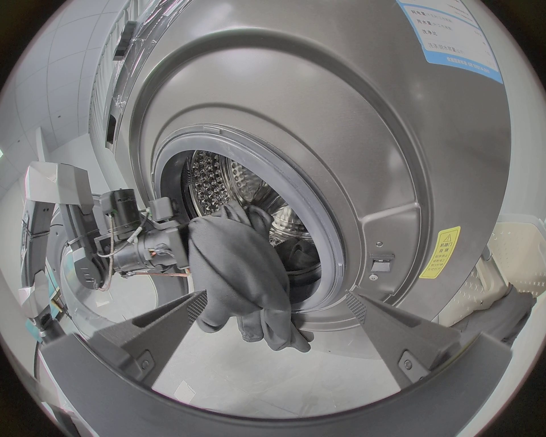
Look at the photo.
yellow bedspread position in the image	not in the image
rubber seal (x, y)	(326, 239)
extra depth of pixel (352, 340) over pixel (198, 298)	13.8 cm
